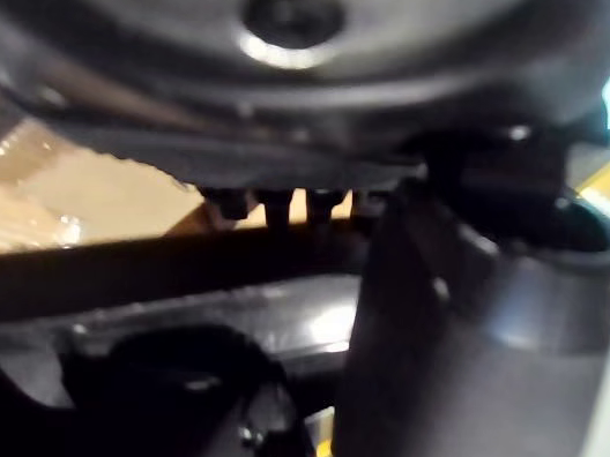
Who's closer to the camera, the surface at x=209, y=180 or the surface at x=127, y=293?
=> the surface at x=209, y=180
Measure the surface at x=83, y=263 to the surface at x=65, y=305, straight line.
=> 12 mm
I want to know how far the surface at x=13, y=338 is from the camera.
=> 92 mm
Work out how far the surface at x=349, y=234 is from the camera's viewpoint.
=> 113 mm
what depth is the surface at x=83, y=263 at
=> 98 mm
